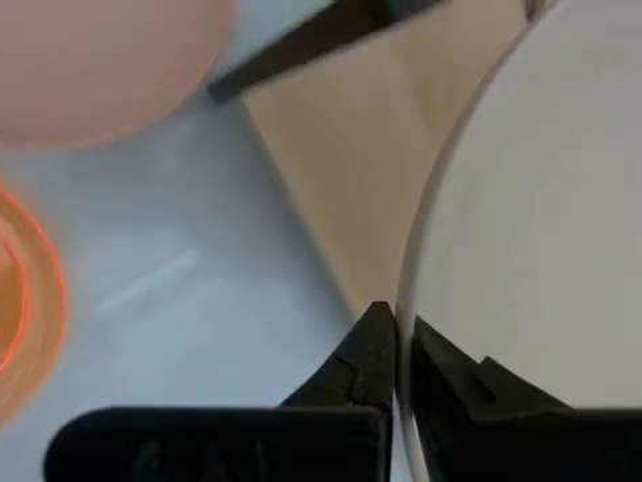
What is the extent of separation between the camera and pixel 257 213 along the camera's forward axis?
267mm

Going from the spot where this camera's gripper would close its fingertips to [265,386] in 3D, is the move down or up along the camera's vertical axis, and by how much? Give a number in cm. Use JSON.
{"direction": "down", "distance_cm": 7.6}

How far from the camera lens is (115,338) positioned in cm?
24.6

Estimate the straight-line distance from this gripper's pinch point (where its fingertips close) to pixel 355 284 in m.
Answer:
0.146

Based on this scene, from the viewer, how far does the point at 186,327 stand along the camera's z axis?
0.858 ft

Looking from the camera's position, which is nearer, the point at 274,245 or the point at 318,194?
the point at 318,194

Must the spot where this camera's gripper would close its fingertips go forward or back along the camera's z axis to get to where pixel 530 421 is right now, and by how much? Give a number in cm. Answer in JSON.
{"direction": "back", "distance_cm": 6.7}

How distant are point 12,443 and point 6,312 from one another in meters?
0.071

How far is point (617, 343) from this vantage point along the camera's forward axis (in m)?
0.135

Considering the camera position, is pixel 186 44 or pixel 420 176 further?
pixel 420 176

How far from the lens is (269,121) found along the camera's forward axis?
0.712 ft

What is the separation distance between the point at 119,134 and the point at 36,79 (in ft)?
0.133

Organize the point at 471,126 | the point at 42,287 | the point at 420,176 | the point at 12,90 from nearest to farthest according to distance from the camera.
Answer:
the point at 471,126 → the point at 12,90 → the point at 42,287 → the point at 420,176

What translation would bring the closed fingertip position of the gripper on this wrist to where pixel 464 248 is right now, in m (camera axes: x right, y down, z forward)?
(0.022, -0.018, 0.009)

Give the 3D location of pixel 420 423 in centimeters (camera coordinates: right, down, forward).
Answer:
(1.9, 3.5, 8.2)

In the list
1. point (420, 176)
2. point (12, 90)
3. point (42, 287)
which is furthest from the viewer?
point (420, 176)

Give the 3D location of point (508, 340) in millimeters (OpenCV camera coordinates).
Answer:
(55, 29, 123)

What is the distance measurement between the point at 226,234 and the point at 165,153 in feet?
0.185

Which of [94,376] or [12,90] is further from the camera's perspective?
[94,376]

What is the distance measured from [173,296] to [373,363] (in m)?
0.206

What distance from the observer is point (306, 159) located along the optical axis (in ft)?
0.752

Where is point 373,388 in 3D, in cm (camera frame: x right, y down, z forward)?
(0.8, 2.2, 6.4)

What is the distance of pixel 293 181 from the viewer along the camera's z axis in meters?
0.228

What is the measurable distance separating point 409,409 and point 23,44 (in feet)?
0.738

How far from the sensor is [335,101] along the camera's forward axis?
9.08 inches

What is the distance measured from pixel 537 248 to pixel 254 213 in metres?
0.177

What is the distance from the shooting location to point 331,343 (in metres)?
0.306
